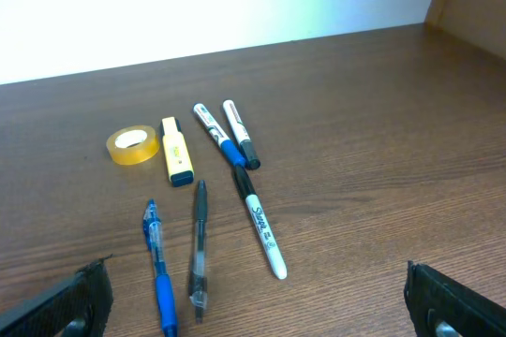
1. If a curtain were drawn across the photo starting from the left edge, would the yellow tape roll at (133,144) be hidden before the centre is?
yes
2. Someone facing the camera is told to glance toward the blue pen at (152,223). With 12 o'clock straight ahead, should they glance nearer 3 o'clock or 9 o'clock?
3 o'clock
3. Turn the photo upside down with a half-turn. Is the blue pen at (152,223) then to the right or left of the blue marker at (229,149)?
right
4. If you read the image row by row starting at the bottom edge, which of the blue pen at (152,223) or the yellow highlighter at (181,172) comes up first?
the blue pen
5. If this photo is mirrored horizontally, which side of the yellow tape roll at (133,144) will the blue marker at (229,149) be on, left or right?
left
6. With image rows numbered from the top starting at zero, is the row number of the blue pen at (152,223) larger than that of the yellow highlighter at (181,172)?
yes
